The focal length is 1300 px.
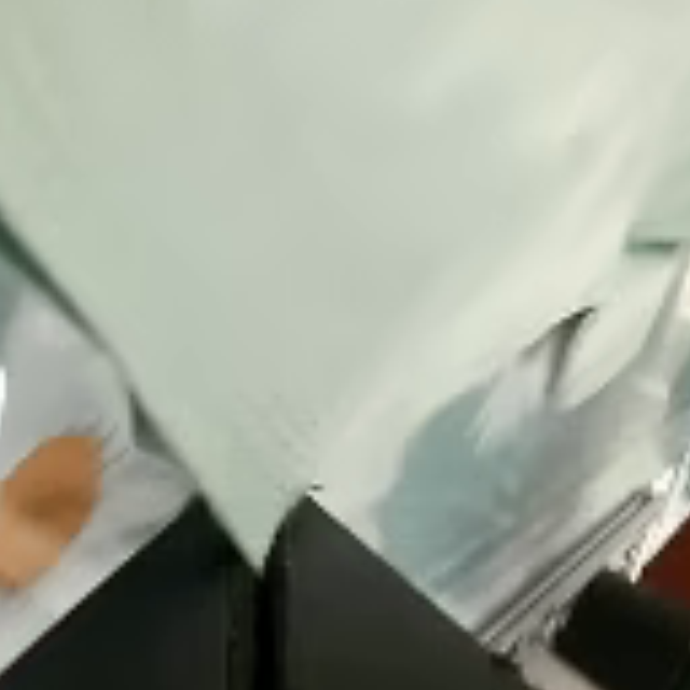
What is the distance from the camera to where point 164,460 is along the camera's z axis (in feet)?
1.068

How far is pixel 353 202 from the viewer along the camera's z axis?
1.163ft

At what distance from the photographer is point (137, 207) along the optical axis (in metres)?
0.271

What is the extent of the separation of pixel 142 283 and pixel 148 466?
5.7 cm

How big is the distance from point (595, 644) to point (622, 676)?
25 millimetres

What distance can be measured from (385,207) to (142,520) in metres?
0.114

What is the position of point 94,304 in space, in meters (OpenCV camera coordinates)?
(-0.053, -0.009, 0.272)

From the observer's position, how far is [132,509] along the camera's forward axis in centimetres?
32.2

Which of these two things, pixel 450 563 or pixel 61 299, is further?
pixel 450 563

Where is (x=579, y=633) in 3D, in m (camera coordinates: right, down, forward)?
(0.136, 0.168, 0.762)

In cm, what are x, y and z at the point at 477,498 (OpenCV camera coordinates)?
(5.7, 6.6, 56.4)

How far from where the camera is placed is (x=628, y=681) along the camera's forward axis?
0.732m

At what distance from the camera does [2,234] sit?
239mm

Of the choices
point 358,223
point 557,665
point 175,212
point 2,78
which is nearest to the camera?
point 2,78

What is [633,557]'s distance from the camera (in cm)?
91.0

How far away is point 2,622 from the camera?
29.2 cm

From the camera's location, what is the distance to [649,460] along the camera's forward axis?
0.844m

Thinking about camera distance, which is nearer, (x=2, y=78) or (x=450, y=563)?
(x=2, y=78)

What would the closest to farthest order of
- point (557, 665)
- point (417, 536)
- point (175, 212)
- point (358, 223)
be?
point (175, 212) → point (358, 223) → point (417, 536) → point (557, 665)

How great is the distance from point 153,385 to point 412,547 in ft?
0.769

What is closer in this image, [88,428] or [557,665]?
[88,428]

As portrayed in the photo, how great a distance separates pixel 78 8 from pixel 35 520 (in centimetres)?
11.6

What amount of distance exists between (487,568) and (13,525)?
1.233ft
